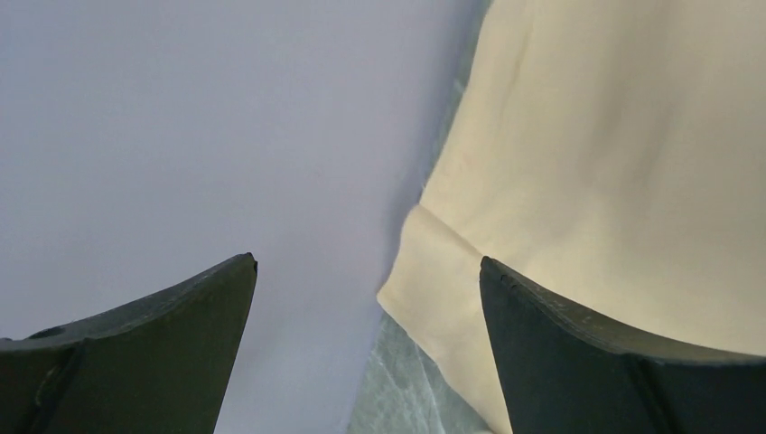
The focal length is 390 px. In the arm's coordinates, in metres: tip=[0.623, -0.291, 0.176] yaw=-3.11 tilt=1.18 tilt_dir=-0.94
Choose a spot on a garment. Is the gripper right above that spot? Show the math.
Garment: pixel (597, 185)
Spot straight below the gripper: (569, 247)
Error right in the picture ≈ 0.016 m
Error up in the picture ≈ 0.037 m
Picture right, in the arm's axes = (cos(yaw), sin(yaw)) = (cos(-3.11), sin(-3.11)) = (-1.000, -0.032)
Picture up, in the arm's axes = (-sin(yaw), cos(yaw)) = (0.032, -1.000)
Move = error right × picture right + error up × picture up = 0.016 × (-1.000, -0.032) + 0.037 × (0.032, -1.000) = (-0.015, -0.038) m
New position = tip + move = (0.623, -0.291) + (-0.015, -0.038) = (0.608, -0.329) m
Length of the move = √((-0.015)² + (-0.038)²) = 0.041 m
Lined up (within 0.02 m)? 0.041 ≥ 0.02, so no
